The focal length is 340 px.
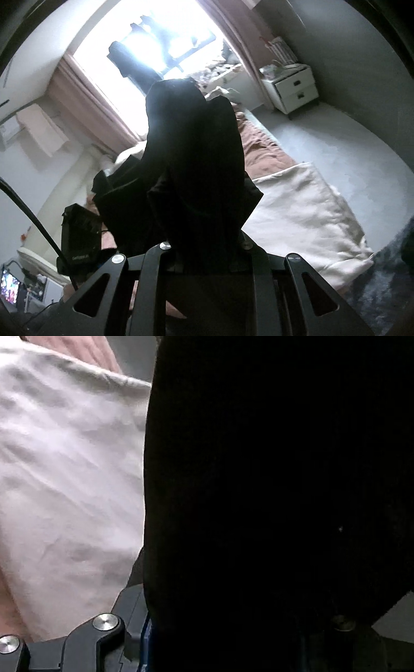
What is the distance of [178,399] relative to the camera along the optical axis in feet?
0.22

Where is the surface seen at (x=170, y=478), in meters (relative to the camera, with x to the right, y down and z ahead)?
(-0.008, -0.006, 0.075)

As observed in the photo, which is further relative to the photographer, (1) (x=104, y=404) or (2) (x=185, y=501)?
(1) (x=104, y=404)

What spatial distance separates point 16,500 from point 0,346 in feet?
0.53

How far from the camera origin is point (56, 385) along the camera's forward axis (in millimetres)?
311

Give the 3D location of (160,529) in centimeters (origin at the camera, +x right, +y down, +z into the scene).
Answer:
(-1.1, 0.6, 7.9)

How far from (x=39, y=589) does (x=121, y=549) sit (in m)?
0.09

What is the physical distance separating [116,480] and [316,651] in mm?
298

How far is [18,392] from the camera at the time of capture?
0.27m

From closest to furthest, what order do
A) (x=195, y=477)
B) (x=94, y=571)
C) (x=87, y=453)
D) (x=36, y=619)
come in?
1. (x=195, y=477)
2. (x=36, y=619)
3. (x=94, y=571)
4. (x=87, y=453)

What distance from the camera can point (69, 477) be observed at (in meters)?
0.29

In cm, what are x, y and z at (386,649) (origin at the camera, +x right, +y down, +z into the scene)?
(4.1, 3.5, 6.5)

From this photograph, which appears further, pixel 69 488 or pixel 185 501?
pixel 69 488

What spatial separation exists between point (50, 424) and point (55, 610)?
0.18 meters

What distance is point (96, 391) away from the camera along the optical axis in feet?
1.15

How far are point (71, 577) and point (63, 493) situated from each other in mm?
76

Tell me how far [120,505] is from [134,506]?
18 mm

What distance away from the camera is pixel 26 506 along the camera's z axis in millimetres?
252

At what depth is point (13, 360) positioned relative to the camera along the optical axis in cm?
27.1

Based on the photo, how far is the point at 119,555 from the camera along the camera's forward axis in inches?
11.85

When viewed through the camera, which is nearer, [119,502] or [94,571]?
[94,571]

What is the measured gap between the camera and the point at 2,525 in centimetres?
23.4

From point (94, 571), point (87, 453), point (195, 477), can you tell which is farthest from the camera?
point (87, 453)
